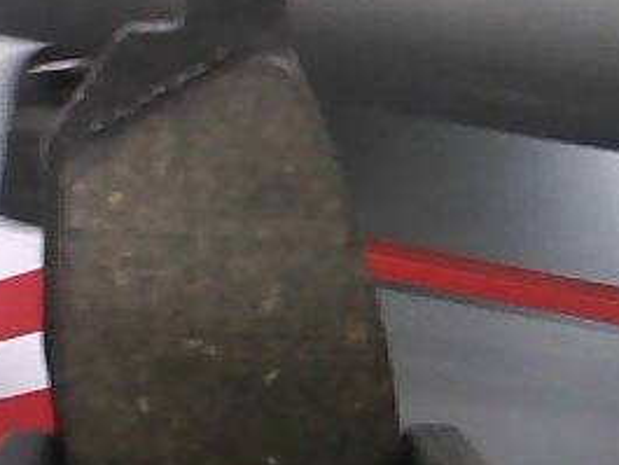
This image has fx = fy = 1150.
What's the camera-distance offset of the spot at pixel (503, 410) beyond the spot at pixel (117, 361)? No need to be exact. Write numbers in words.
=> one thousand four hundred seventy-nine millimetres
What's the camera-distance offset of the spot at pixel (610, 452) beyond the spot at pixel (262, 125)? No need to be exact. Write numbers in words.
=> one thousand four hundred thirty-seven millimetres
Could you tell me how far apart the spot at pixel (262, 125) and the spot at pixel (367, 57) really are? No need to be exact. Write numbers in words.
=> six hundred seventy millimetres
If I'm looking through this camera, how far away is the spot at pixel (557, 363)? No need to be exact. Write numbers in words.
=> one thousand six hundred eighty-two millimetres
